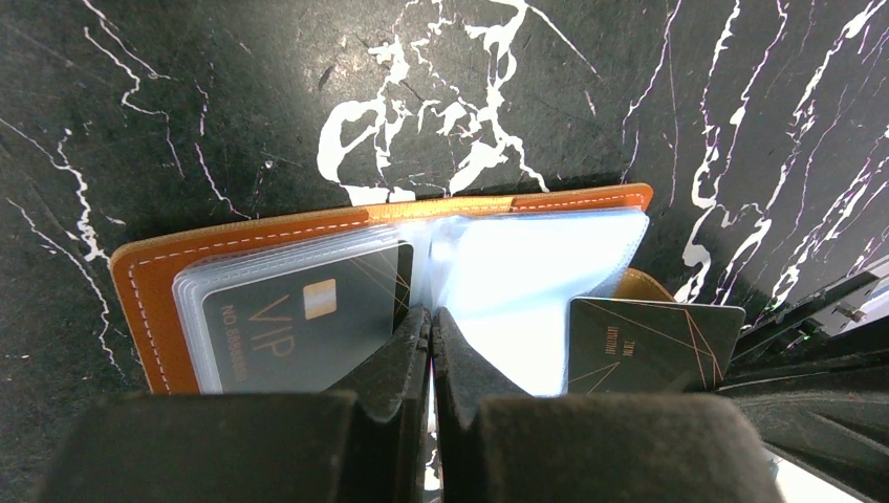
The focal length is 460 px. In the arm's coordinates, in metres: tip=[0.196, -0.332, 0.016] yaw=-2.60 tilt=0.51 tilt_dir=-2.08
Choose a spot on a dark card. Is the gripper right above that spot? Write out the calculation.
Dark card: at (649, 346)
Going straight down, the gripper lands at: (426, 305)
Error right in the picture ≈ 0.070 m
Error up in the picture ≈ -0.019 m
Picture right, in the arm's axes = (cos(yaw), sin(yaw)) = (cos(-2.60), sin(-2.60)) = (-0.857, -0.516)
Picture up, in the arm's axes = (-sin(yaw), cos(yaw)) = (0.516, -0.857)
Move = error right · picture right + error up · picture up = 0.070 · (-0.857, -0.516) + (-0.019) · (0.516, -0.857) = (-0.070, -0.020) m
Target = tip + move = (0.196, -0.332) + (-0.070, -0.020) = (0.126, -0.352) m
Distance to move = √((-0.070)² + (-0.020)²) = 0.073 m
Lined up (within 0.02 m)? 0.073 ≥ 0.02, so no
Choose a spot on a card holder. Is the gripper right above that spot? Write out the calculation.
Card holder: at (149, 261)
Going straight down, the gripper lands at: (426, 305)
Error right in the picture ≈ -0.068 m
Error up in the picture ≈ 0.044 m
Picture right, in the arm's axes = (cos(yaw), sin(yaw)) = (cos(-2.60), sin(-2.60)) = (-0.857, -0.516)
Picture up, in the arm's axes = (-sin(yaw), cos(yaw)) = (0.516, -0.857)
Move = error right · picture right + error up · picture up = -0.068 · (-0.857, -0.516) + 0.044 · (0.516, -0.857) = (0.081, -0.003) m
Target = tip + move = (0.196, -0.332) + (0.081, -0.003) = (0.277, -0.335) m
Distance to move = √(0.081² + (-0.003)²) = 0.081 m
Lined up (within 0.02 m)? 0.081 ≥ 0.02, so no
